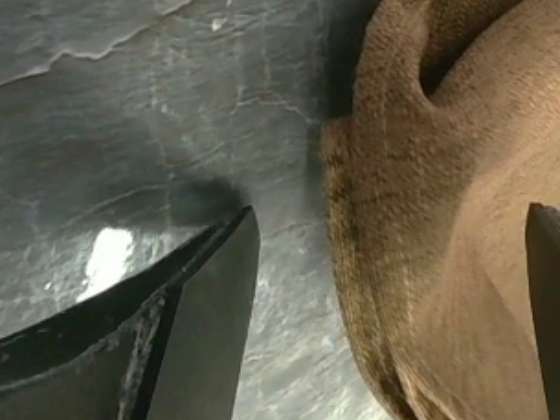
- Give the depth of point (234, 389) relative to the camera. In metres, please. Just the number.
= 0.134
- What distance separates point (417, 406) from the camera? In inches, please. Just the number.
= 6.4
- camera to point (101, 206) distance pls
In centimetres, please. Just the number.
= 12.9
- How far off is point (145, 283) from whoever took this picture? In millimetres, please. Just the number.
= 108
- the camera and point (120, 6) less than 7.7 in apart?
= yep
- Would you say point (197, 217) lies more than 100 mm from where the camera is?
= yep
